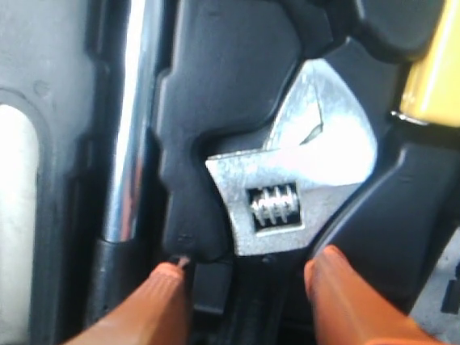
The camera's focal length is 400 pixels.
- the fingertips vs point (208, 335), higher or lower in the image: higher
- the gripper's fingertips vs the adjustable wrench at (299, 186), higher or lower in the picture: lower
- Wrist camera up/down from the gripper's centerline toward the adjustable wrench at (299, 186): up
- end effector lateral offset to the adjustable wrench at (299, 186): right: 0.5 inches
